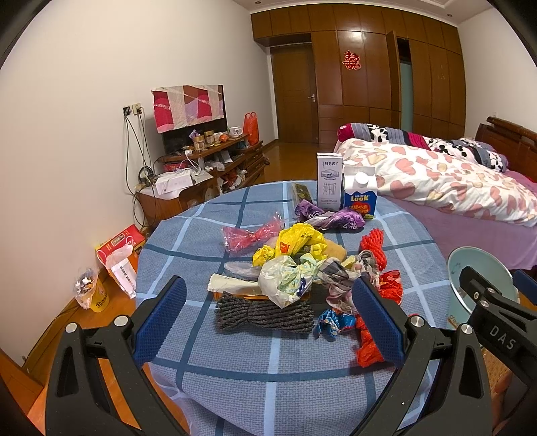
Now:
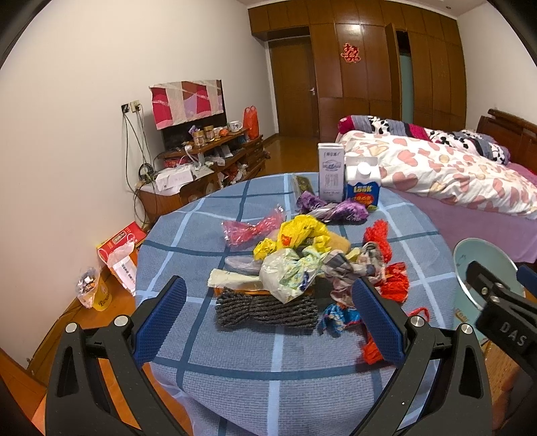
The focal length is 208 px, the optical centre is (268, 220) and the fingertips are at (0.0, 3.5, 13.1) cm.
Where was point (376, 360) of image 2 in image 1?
[369, 363]
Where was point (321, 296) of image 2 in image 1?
[317, 302]
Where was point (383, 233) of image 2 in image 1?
[378, 241]
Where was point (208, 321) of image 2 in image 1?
[207, 324]
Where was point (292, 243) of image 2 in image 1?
[290, 250]
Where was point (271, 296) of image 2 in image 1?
[269, 301]
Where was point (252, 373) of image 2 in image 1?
[249, 374]
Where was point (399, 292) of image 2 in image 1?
[392, 298]
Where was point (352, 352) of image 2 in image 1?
[347, 356]
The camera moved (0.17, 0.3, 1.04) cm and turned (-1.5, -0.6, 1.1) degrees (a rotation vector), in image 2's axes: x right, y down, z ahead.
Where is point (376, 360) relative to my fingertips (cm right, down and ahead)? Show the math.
In image 1: (369, 363)
Lens distortion: too large to triangulate
Depth ≈ 15.2 cm
Right of the camera ≈ 10.8 cm
Down from the camera ≈ 14.1 cm
From the fingertips = (right, down, depth) − fingertips = (10.8, 14.1, 15.2) − (0.0, 3.5, 13.1) = (10.8, 10.6, 2.1) cm
Between the fingers? no
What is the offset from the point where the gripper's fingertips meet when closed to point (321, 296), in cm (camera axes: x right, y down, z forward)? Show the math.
In image 1: (317, 302)
Lens distortion: small
Corrected for the turn = (317, 302) rotated by (1.5, 0.6, -1.1) degrees = (320, 295)
Disparity in x = 320 − 321 = -1 px, too small to triangulate
Depth ≈ 26.2 cm
Right of the camera ≈ 7.1 cm
Down from the camera ≈ 10.4 cm
From the fingertips = (right, down, depth) − fingertips = (7.1, 10.4, 26.2) − (0.0, 3.5, 13.1) = (7.1, 6.9, 13.1) cm
Between the fingers? no
